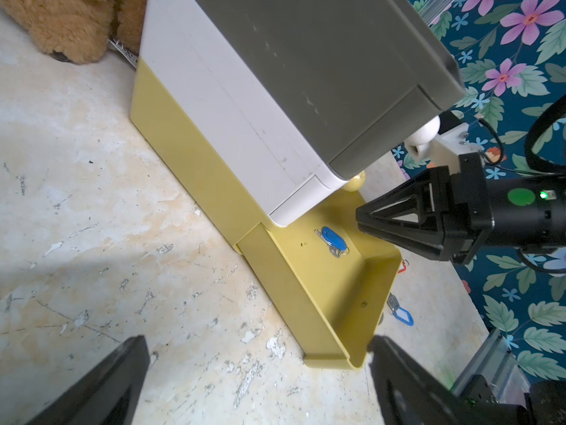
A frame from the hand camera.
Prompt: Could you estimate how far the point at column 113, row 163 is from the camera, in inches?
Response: 8.6in

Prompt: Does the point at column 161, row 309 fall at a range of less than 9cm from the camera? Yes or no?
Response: no

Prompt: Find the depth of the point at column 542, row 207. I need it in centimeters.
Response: 19.4cm

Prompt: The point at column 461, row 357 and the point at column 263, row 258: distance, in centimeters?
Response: 45.5cm

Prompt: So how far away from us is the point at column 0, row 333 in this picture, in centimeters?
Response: 13.2cm

